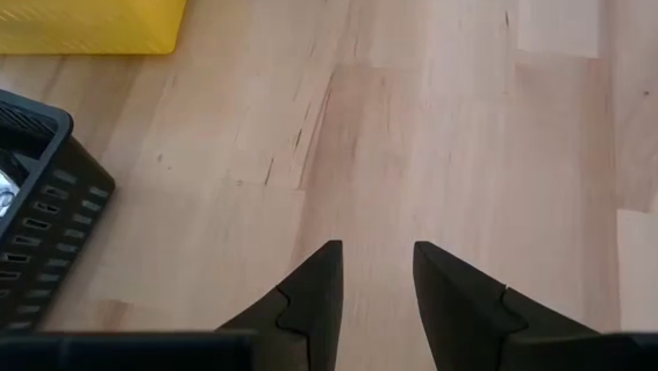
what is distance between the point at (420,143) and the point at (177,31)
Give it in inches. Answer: It's about 6 in.
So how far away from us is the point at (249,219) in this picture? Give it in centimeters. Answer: I'd estimate 17 cm.
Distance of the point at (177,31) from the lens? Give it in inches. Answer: Somewhere near 8 in.
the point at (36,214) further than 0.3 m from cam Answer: no
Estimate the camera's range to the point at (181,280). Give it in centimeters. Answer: Looks like 17 cm.
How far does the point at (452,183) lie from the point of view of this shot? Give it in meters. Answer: Around 0.17 m.
